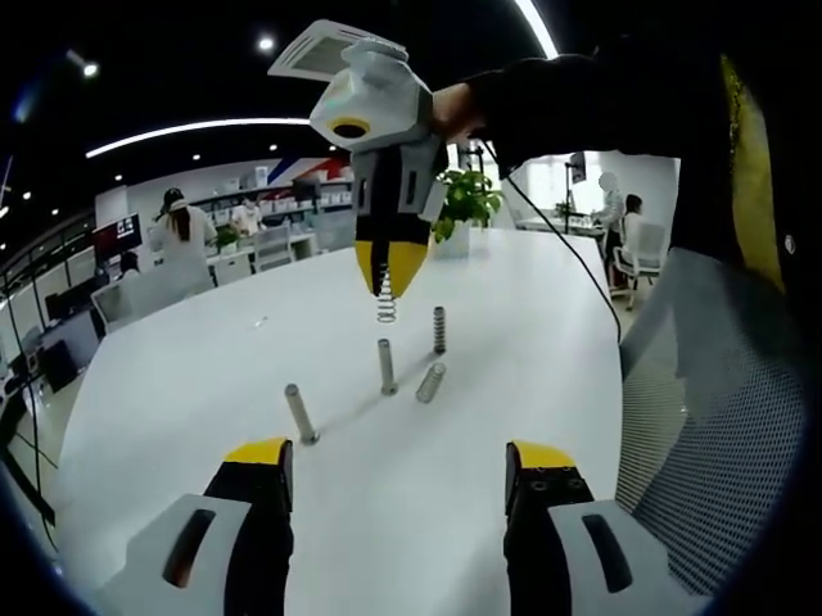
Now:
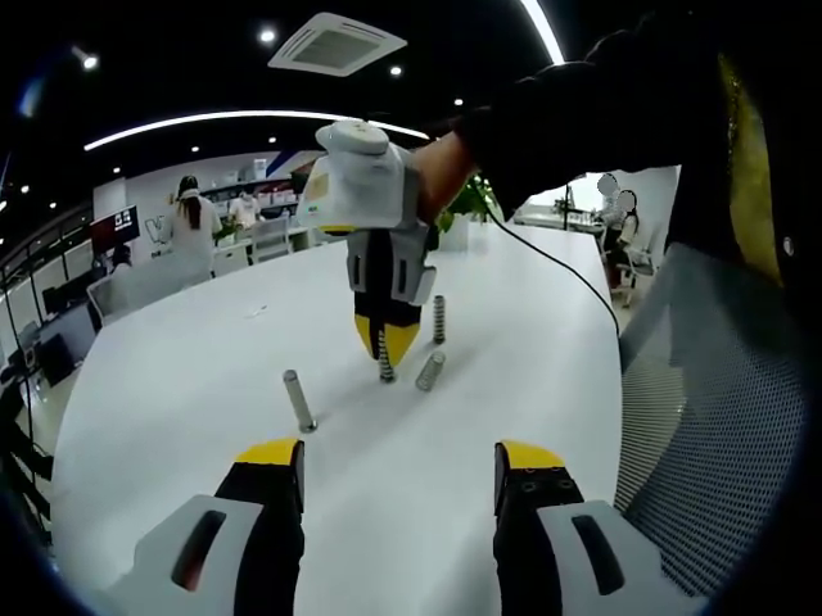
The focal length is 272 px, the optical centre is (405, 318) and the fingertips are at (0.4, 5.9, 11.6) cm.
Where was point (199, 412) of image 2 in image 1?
[202, 424]
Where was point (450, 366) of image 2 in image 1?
[450, 376]
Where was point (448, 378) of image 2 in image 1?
[449, 388]
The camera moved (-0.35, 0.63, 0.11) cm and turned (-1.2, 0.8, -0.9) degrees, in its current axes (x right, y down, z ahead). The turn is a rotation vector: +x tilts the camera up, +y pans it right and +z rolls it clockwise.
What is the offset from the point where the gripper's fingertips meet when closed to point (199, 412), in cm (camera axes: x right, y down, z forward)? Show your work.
In image 1: (202, 424)
Lens distortion: too large to triangulate
Estimated depth: about 22.0 cm
Right of the camera: about -22.4 cm
Down from the camera: about 10.3 cm
Offset = (right, down, depth) - fingertips = (-22.4, 10.3, 22.0) - (0.4, 5.9, 11.6) = (-22.8, 4.4, 10.4) cm
Between the fingers? no
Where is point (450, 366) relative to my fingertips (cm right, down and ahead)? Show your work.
In image 1: (450, 376)
Lens distortion: small
Corrected for the turn = (450, 376) rotated by (1.2, -0.8, 0.9) degrees = (445, 371)
Disparity in x = 445 - 450 = -5 px, too small to triangulate
Estimated depth: about 29.1 cm
Right of the camera: about 4.9 cm
Down from the camera: about 5.3 cm
Offset = (right, down, depth) - fingertips = (4.9, 5.3, 29.1) - (0.4, 5.9, 11.6) = (4.5, -0.6, 17.5) cm
Between the fingers? no
